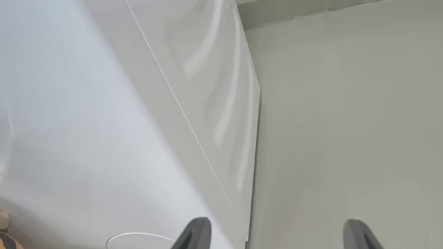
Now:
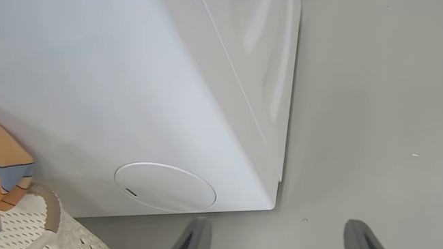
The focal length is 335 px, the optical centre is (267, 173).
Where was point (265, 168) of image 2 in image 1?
[232, 230]
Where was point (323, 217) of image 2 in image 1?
out of view
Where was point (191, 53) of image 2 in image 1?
[179, 158]
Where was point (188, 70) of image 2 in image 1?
[176, 169]
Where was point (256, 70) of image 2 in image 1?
[225, 155]
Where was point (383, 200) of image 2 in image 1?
out of view
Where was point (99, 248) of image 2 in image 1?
out of view
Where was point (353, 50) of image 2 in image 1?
[304, 128]
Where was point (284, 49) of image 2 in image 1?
[247, 131]
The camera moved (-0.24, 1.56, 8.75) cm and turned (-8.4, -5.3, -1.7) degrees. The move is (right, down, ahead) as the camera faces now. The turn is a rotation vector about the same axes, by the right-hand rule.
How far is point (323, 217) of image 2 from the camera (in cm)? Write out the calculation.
Match in image 1: out of view, so can't triangulate
Depth ≈ 36.5 cm
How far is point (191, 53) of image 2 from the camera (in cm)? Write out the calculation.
Match in image 1: (179, 158)
Lens distortion: small
With the camera's turn undone = (179, 158) rotated by (8.4, 5.3, 1.7) degrees = (211, 107)
Disparity in y = 107 - 53 = 54 px
Pixels from centre = 107 - 173 = -66 px
Depth = (focal length * move down - pixels from centre * move ahead) / disparity = (335 * 1.56 - (-66) * 8.75) / 54 = (522.6 - (-577.5)) / 54 = 1100.1 / 54 = 20.4 cm
